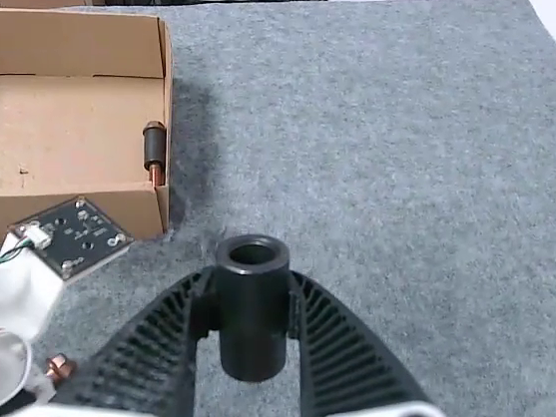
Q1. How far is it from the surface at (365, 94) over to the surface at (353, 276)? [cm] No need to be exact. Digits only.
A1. 20

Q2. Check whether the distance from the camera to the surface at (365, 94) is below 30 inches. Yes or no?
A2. Yes.

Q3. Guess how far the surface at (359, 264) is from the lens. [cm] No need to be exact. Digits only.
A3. 36

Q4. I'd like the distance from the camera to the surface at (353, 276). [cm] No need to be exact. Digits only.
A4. 35

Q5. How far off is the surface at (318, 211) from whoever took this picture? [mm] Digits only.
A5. 381

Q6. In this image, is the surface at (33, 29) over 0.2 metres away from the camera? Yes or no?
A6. Yes.

